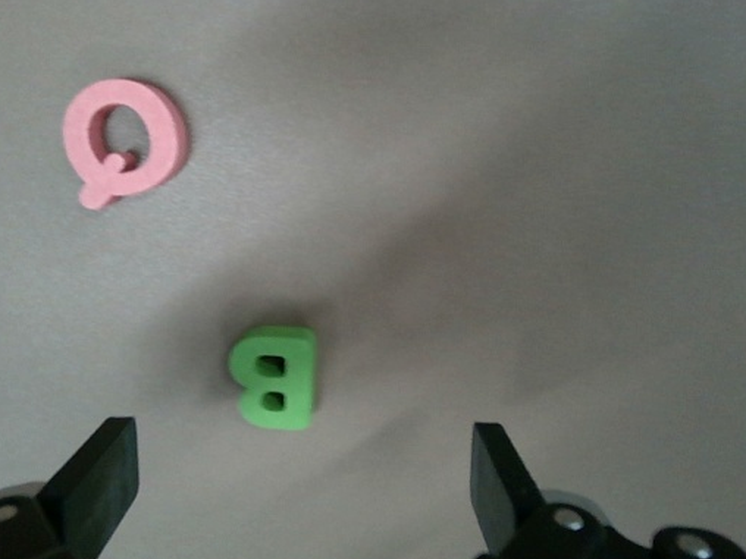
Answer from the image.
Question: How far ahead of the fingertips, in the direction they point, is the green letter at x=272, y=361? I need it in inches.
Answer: Roughly 0.6 in.

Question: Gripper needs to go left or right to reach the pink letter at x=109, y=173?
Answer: Left, that's it.

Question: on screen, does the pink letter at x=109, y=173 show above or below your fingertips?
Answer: The pink letter at x=109, y=173 appears above the fingertips in the image.

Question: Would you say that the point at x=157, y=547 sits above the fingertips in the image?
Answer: No.

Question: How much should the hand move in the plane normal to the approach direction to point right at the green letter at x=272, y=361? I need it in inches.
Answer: Go 0.4 in to the left and 0.8 in up.

